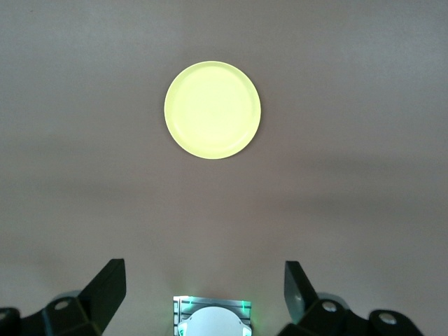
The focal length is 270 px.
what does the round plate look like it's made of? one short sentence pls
It looks like it's made of plastic.
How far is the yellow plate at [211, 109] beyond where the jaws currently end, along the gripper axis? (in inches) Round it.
15 inches.
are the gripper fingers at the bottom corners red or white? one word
Black
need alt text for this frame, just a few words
Yellow plate on a plain grey surface
